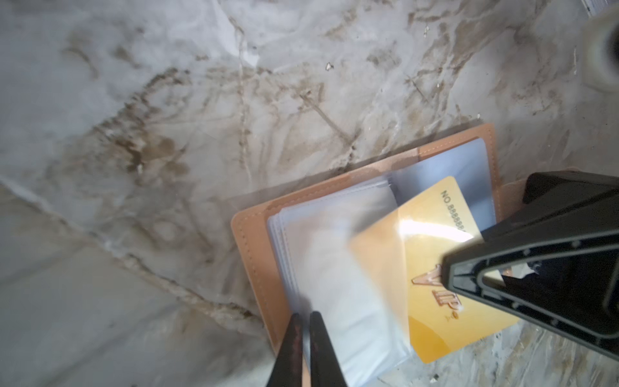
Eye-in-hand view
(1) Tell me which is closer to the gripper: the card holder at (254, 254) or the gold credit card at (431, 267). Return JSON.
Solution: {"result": "card holder"}
